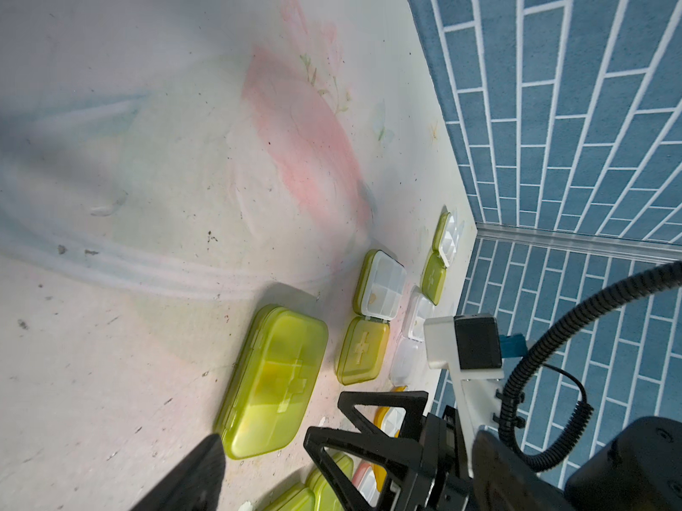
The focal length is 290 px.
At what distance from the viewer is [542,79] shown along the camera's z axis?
35.8 centimetres

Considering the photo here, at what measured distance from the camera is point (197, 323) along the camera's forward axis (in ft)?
0.55

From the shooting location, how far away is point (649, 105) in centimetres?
34.1

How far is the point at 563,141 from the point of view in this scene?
439mm

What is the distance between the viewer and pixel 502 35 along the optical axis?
0.33m

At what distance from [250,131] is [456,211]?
483 mm

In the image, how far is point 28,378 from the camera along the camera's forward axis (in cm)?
11.3

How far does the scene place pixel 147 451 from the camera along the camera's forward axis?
154 mm

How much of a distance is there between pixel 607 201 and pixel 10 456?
0.79m

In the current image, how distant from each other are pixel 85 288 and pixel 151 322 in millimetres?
32

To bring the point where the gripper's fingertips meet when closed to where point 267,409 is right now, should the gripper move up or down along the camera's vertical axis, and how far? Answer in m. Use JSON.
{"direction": "down", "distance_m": 0.047}

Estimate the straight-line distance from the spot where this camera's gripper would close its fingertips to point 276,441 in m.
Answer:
0.15

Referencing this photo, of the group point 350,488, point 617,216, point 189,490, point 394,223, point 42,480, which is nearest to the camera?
point 189,490

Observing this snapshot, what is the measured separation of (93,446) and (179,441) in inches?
1.80

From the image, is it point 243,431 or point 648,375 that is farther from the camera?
point 648,375

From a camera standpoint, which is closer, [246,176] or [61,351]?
[61,351]

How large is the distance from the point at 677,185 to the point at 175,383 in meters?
0.70

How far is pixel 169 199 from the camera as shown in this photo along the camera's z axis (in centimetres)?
14.6

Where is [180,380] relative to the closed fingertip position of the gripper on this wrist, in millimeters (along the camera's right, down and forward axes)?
(-95, 11, 72)

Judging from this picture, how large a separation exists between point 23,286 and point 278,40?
17.2 cm

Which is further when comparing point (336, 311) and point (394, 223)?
point (394, 223)

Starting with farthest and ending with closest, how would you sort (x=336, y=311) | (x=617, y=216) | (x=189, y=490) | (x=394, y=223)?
(x=617, y=216)
(x=394, y=223)
(x=336, y=311)
(x=189, y=490)

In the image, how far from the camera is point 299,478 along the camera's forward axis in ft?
0.92

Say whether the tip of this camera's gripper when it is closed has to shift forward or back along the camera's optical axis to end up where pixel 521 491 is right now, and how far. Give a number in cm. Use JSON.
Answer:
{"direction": "back", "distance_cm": 2.7}

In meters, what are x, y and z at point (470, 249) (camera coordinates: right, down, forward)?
(0.346, -0.011, 0.755)

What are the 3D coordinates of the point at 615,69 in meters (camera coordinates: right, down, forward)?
(0.298, -0.188, 0.317)

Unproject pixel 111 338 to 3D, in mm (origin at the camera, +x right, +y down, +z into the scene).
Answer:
(-107, 37, 134)
